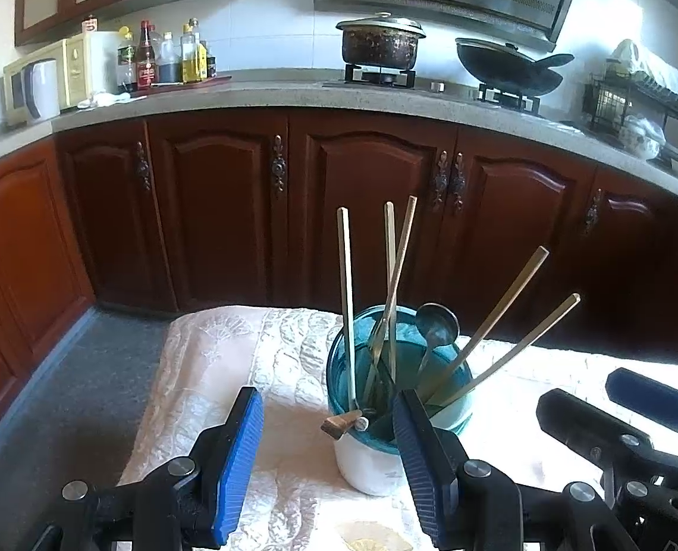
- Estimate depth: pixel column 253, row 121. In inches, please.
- roughly 32.7 in
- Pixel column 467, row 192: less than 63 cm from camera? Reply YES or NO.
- NO
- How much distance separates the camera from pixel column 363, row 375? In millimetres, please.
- roughly 308 mm
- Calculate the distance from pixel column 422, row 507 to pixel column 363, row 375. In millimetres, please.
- roughly 233 mm
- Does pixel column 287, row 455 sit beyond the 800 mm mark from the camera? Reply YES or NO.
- NO
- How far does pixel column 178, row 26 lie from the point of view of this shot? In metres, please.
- roughly 1.006 m
